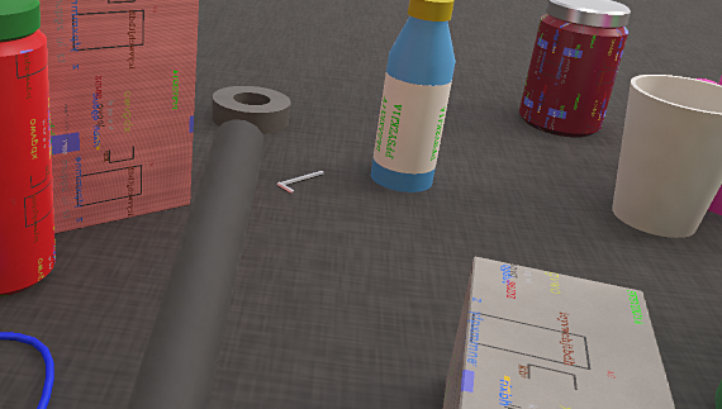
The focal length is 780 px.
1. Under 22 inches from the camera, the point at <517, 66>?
no
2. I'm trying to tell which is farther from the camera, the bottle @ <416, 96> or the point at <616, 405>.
bottle @ <416, 96>
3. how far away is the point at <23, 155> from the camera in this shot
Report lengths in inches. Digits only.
14.3
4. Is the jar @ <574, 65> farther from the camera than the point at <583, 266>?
yes
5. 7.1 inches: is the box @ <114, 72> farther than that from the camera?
yes
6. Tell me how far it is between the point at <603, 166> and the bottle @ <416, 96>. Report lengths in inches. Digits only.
8.4
